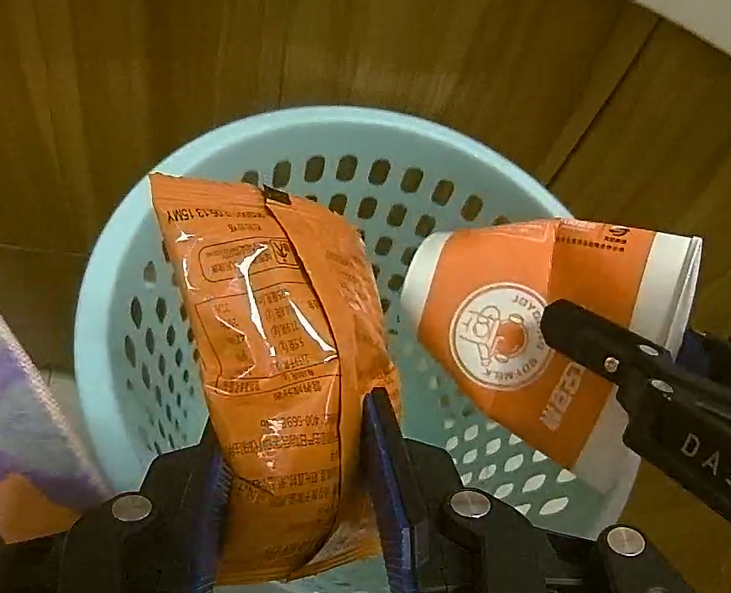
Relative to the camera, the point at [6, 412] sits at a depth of 11 centimeters.
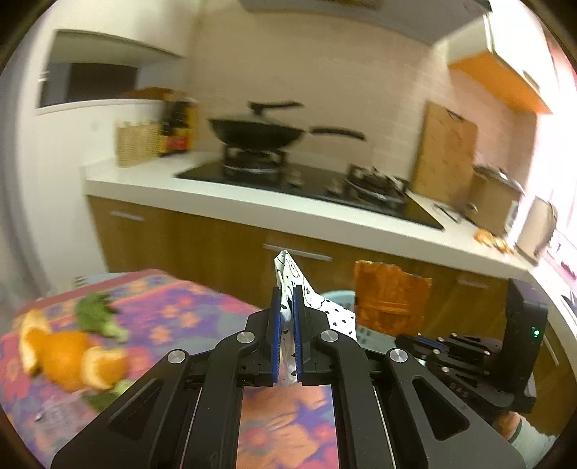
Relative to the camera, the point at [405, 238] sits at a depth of 41 centimeters.
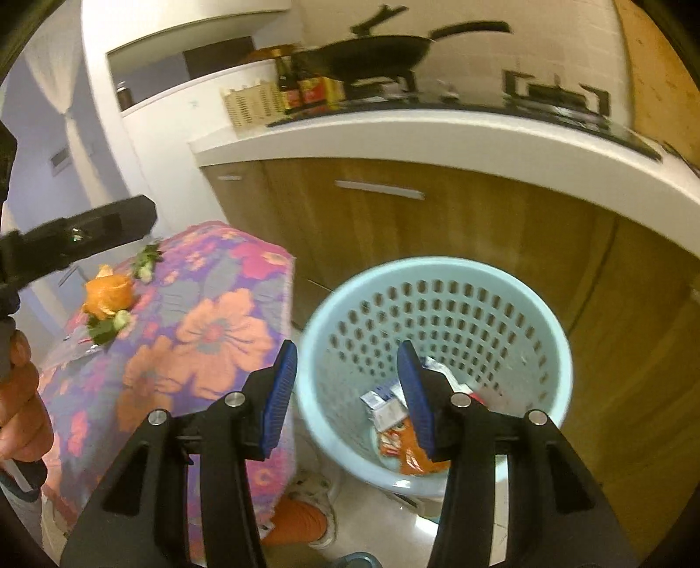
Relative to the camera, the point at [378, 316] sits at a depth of 36 centimeters.
